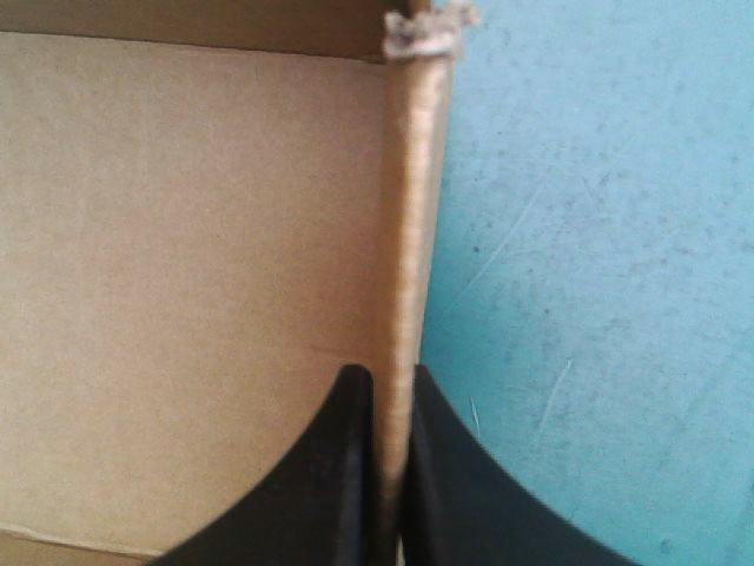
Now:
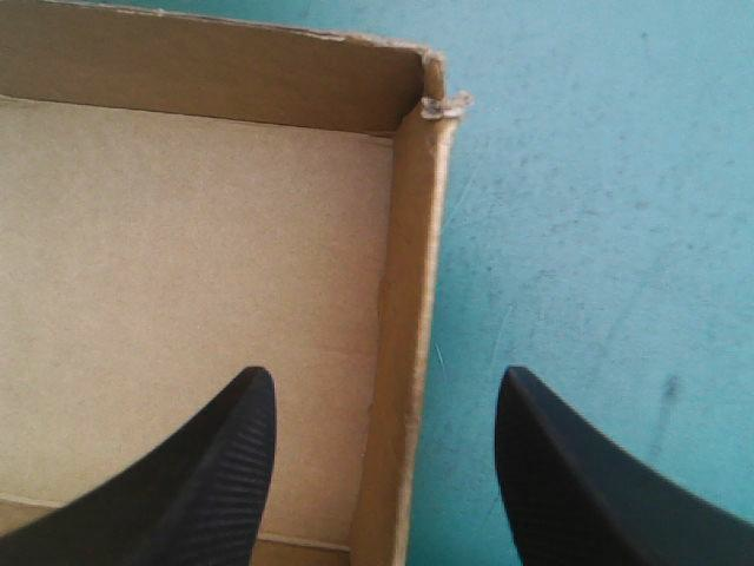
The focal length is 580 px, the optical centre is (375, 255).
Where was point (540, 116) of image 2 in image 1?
[630, 123]
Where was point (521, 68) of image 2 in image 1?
[612, 60]
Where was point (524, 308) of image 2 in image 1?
[587, 364]
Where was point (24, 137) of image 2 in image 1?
out of view
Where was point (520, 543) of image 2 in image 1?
on the gripper
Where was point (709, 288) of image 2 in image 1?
out of view
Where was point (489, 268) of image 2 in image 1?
[547, 310]
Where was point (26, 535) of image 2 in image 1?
on the gripper
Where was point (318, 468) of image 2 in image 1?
hidden
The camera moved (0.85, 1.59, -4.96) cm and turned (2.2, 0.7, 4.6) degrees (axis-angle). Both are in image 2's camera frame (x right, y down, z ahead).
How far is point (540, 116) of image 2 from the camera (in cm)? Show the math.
Match in image 1: (630, 123)
Lens distortion: small
With the camera's turn undone = (630, 123) rotated by (-2.2, -0.7, -4.6) degrees = (609, 127)
Disparity in x = 609 - 540 = 69 px
Pixels from centre = 609 - 375 = 234 px
Depth = (focal length * move right - pixels from centre * move ahead) / disparity = (580 * 0.85 - 234 * (-4.96)) / 69 = (493 - (-1160.64)) / 69 = 1653.64 / 69 = 24.0 cm
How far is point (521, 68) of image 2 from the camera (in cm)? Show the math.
Match in image 1: (612, 60)
Lens distortion: small
With the camera's turn undone = (612, 60) rotated by (-2.2, -0.7, -4.6) degrees = (586, 68)
Disparity in x = 586 - 521 = 65 px
Pixels from centre = 586 - 375 = 211 px
Depth = (focal length * move right - pixels from centre * move ahead) / disparity = (580 * 0.85 - 211 * (-4.96)) / 65 = (493 - (-1046.56)) / 65 = 1539.56 / 65 = 23.7 cm
